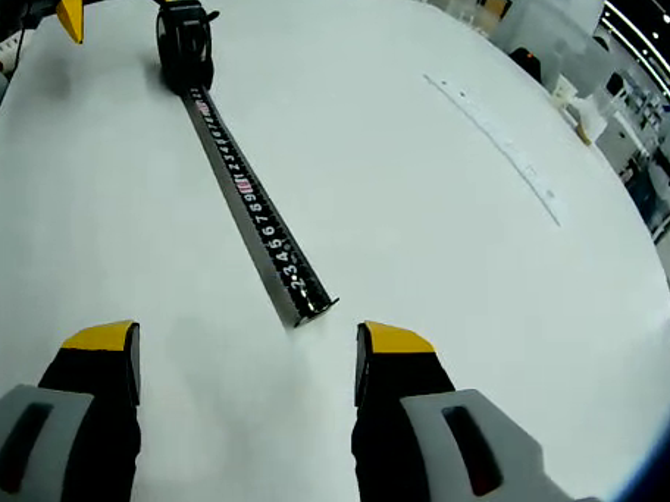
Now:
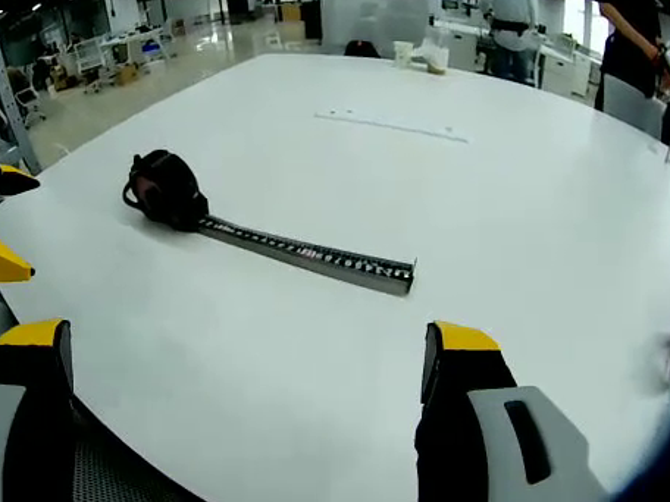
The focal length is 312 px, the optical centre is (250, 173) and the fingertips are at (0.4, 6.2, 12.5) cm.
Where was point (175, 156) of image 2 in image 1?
[201, 12]
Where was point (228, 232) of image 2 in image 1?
[201, 113]
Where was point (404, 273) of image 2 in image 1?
[311, 301]
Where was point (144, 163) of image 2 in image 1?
[168, 4]
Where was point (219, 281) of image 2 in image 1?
[147, 151]
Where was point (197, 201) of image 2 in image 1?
[201, 66]
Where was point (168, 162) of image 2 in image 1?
[188, 12]
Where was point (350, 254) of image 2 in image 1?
[280, 224]
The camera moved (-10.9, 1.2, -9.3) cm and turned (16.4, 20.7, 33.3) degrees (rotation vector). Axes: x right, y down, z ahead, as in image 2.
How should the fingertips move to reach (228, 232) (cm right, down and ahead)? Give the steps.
In image 1: (201, 113)
Lens distortion: small
Corrected for the turn = (201, 113) rotated by (-16.4, -20.7, -33.3) degrees = (76, 275)
Parallax in x = 76 - 228 = -152 px
Pixels from centre = 76 - 250 = -174 px
Depth = (focal length · move right - pixels from centre · move ahead) / parallax = (312 · (-10.9) - (-174) · (-9.3)) / (-152) = (-3400.8 - 1618.2) / (-152) = -5019 / (-152) = 33.0 cm
Right of the camera = (x - centre x) · depth / focal length = (228 - 250) · 33.0 / 312 = -2.3 cm
Down from the camera = (y - centre y) · depth / focal length = (232 - 173) · 33.0 / 312 = 6.2 cm
From the fingertips = (right, down, depth) - fingertips = (-2.3, 6.2, 33.0) - (0.4, 6.2, 12.5) = (-2.7, 0.0, 20.5) cm
If I closed now, would that point be between the fingertips? no
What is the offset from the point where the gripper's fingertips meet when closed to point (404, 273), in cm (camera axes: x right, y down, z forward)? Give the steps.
In image 1: (311, 301)
Lens distortion: too large to triangulate
Depth ≈ 24.2 cm
Right of the camera ≈ 13.6 cm
Down from the camera ≈ 8.8 cm
From the fingertips = (right, down, depth) - fingertips = (13.6, 8.8, 24.2) - (0.4, 6.2, 12.5) = (13.2, 2.6, 11.7) cm
If I closed now, would that point be between the fingertips? no
